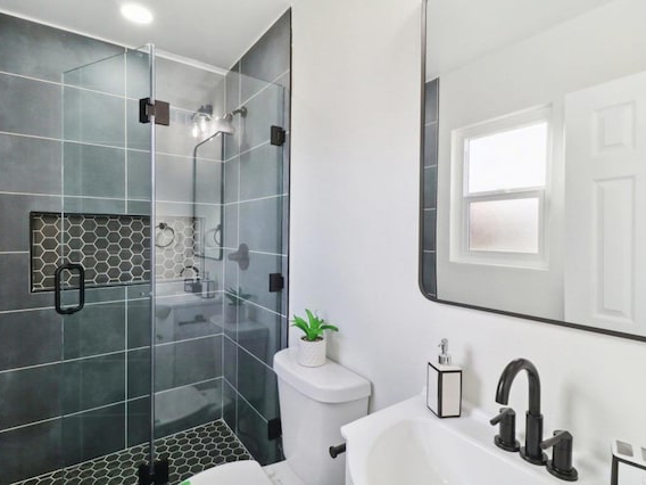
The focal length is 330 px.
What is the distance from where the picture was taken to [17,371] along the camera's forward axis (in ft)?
5.59

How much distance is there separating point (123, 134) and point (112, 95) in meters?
0.19

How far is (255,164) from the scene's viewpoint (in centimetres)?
181

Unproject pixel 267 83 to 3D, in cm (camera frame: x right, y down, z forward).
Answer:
(-30, -86, 178)

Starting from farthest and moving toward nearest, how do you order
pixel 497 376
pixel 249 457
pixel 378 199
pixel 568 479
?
1. pixel 249 457
2. pixel 378 199
3. pixel 497 376
4. pixel 568 479

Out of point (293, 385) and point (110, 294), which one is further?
point (110, 294)

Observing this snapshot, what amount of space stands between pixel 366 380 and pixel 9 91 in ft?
7.37

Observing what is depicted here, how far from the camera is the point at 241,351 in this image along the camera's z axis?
6.30 feet

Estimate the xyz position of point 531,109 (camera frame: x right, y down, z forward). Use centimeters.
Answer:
(47, -30, 77)

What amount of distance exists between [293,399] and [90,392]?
1218 mm

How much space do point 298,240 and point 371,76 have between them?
2.56ft

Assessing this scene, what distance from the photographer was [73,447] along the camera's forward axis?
5.67 ft

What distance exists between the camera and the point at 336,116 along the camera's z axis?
1351mm

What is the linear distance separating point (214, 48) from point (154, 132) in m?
0.83

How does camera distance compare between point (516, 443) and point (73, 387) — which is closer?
point (516, 443)

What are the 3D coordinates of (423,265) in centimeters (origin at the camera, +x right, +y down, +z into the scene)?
(30, 7, 100)

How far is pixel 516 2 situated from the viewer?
2.64 feet

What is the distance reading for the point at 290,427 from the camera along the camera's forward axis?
1.24 metres

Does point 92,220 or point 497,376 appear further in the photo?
point 92,220

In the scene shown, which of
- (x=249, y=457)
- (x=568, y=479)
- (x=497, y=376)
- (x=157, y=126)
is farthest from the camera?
(x=249, y=457)

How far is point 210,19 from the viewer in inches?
68.9

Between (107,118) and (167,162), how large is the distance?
36cm

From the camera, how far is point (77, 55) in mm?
1861
